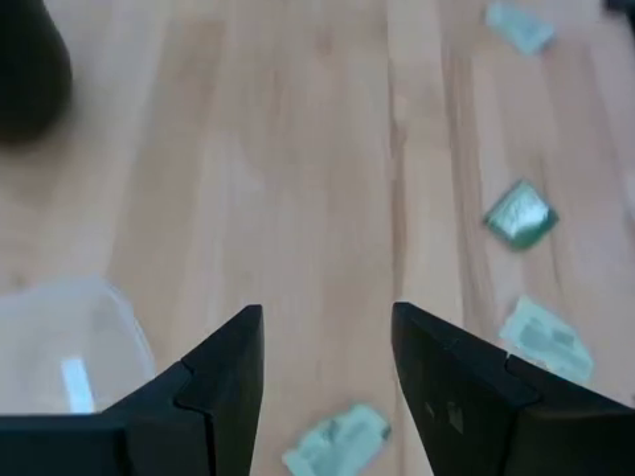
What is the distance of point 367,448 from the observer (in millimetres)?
245

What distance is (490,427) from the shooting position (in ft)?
0.216

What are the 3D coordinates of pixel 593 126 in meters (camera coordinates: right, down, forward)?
(0.227, -0.092, 0.369)

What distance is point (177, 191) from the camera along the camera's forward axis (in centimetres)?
28.9

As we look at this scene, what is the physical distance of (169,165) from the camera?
0.969ft

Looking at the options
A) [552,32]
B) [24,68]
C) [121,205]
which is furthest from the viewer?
[552,32]

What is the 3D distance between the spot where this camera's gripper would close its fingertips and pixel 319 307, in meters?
0.165

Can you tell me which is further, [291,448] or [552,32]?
[552,32]

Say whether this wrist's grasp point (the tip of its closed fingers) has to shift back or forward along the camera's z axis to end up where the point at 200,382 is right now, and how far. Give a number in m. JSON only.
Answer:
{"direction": "back", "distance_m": 0.045}

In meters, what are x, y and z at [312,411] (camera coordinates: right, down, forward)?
(-0.003, 0.101, 0.248)

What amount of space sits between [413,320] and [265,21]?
1.118 ft

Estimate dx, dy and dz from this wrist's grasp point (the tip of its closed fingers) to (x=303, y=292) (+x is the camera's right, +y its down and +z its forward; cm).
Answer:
(-1.1, 1.5, 16.6)

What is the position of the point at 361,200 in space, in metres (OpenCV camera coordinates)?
(0.031, -0.027, 0.309)

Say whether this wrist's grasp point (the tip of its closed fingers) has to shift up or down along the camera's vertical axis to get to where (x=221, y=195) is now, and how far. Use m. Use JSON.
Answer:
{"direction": "up", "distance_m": 0.050}

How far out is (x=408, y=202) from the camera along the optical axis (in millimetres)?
313

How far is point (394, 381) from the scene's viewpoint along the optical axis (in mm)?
263

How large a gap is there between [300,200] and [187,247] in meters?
0.085

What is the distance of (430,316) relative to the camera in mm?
97

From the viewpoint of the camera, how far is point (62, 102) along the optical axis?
27.4 centimetres

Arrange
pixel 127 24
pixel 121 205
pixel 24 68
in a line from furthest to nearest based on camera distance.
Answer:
pixel 127 24 → pixel 121 205 → pixel 24 68

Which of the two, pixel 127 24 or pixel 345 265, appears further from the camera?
pixel 127 24

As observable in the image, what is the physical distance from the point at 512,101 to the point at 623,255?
0.480 feet

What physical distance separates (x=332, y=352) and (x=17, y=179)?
239 mm

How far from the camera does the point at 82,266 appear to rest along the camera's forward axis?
0.848 feet

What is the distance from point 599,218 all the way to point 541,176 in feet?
0.168

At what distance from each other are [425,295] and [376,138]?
0.410ft

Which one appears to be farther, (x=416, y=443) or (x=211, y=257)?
(x=211, y=257)
